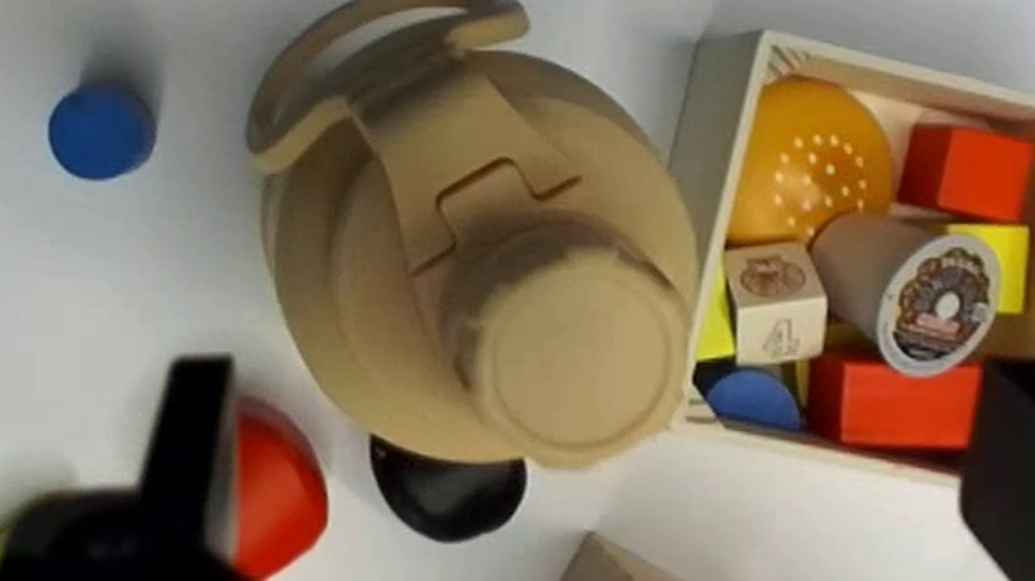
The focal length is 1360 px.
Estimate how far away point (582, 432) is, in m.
0.234
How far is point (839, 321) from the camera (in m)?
0.476
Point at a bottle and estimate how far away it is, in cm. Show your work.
Position in the image: (332, 256)
Opposite edges: (273, 277), (676, 184)
Size in the image = sqrt((676 - 273)**2 + (277 - 184)**2) = 414 px
Physical size ~ 8.4 cm
Distance = focal length * physical size / size in the image = 1360 * 8.4 / 414 = 27.6 cm
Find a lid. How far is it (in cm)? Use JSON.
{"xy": [584, 346], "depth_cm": 23.0}
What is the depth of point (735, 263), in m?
0.473
